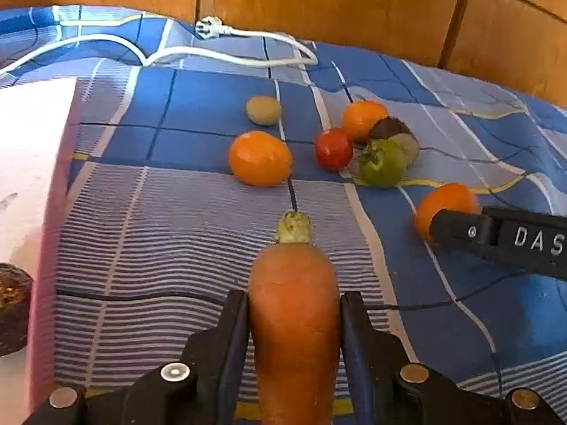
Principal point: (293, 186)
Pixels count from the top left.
Question: The camera defines the axes x right, y down, z forward. What's the position of the long orange carrot relative to it in inches?
Answer: (0.0, 1.0, 4.3)

